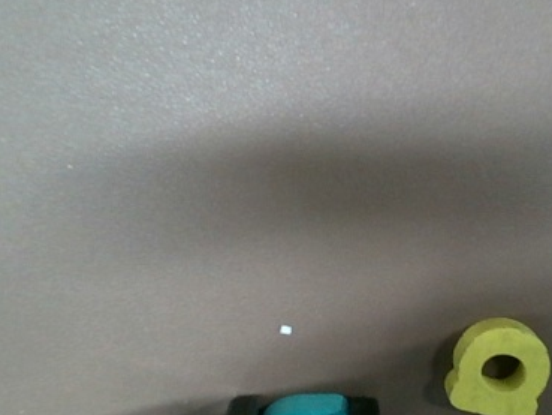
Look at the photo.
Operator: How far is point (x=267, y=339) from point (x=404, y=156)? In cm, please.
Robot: 6.0
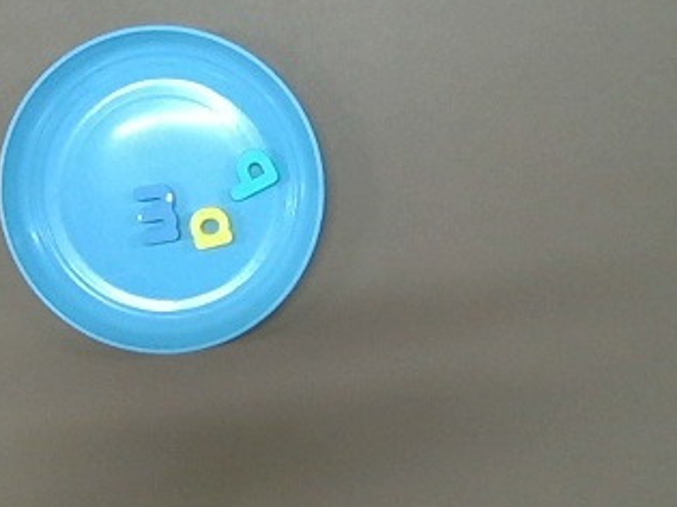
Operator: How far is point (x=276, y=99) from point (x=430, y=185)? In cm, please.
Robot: 11.1
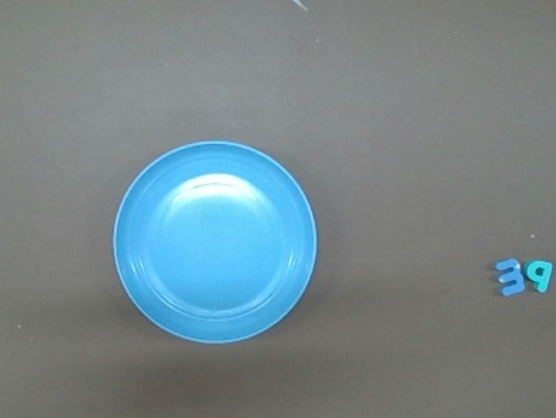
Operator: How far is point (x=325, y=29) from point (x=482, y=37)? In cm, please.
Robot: 15.6
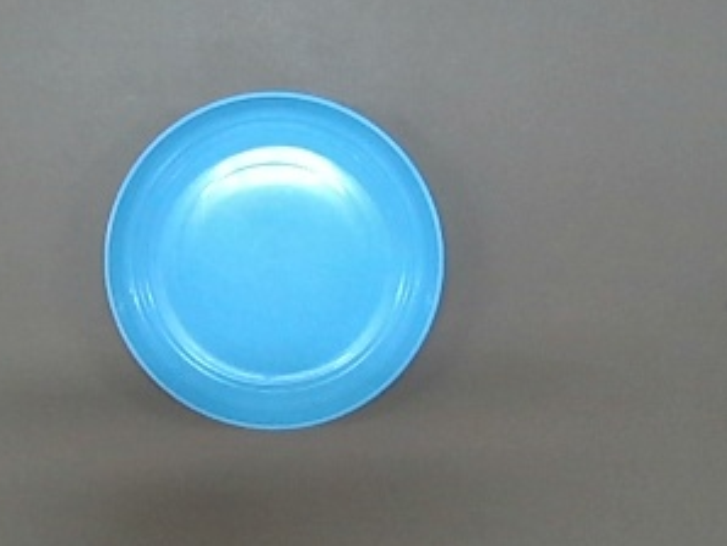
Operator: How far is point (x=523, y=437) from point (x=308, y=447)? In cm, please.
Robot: 13.4
